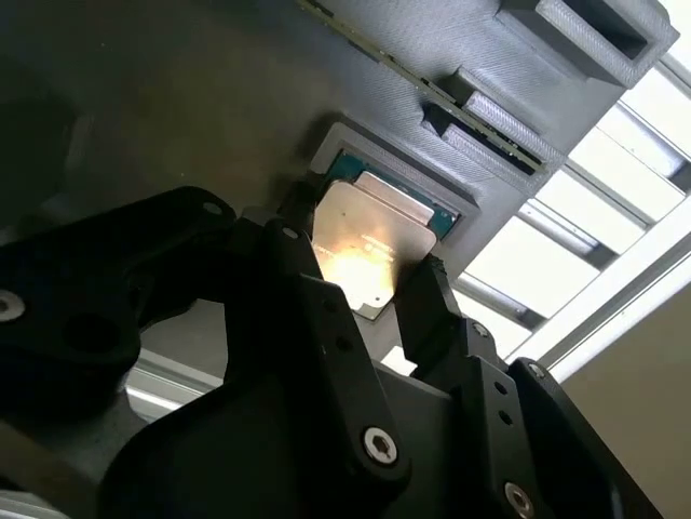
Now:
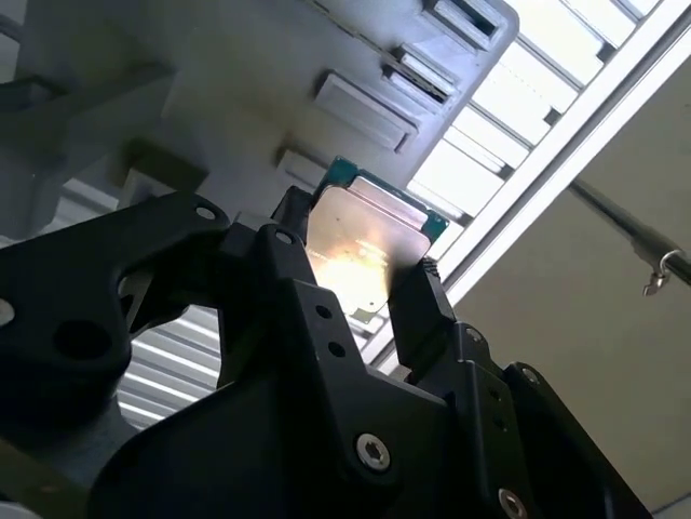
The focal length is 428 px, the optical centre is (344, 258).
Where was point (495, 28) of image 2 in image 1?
[647, 46]
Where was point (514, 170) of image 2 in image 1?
[617, 255]
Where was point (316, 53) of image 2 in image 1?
[311, 86]
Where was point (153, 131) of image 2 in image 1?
[54, 207]
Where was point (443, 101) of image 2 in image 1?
[533, 171]
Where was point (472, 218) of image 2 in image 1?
[546, 319]
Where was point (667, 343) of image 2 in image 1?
out of view
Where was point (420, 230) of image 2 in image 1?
moved
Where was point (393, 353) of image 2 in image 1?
hidden
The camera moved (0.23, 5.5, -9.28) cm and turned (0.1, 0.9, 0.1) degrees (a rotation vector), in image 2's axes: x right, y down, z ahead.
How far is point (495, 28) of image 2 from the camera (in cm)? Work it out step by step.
Same point in image 1: (647, 46)
Lens distortion: small
Corrected for the turn = (647, 46) rotated by (-0.1, -0.9, -0.1) degrees = (636, 49)
Shift in x = 636 - 495 = 141 px
Pixels from centre = 636 - 344 = 292 px
Depth = (focal length × move right - pixels from centre × move ahead) / shift = (428 × 0.23 - 292 × (-9.28)) / 141 = (98.44 - (-2709.76)) / 141 = 2808.2 / 141 = 19.9 cm
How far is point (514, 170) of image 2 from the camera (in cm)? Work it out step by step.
Same point in image 1: (617, 255)
Lens distortion: small
Corrected for the turn = (617, 255) rotated by (-0.1, -0.9, -0.1) degrees = (608, 255)
Shift in x = 608 - 514 = 94 px
Pixels from centre = 608 - 344 = 264 px
Depth = (focal length × move right - pixels from centre × move ahead) / shift = (428 × 0.23 - 264 × (-9.28)) / 94 = (98.44 - (-2449.92)) / 94 = 2548.36 / 94 = 27.1 cm
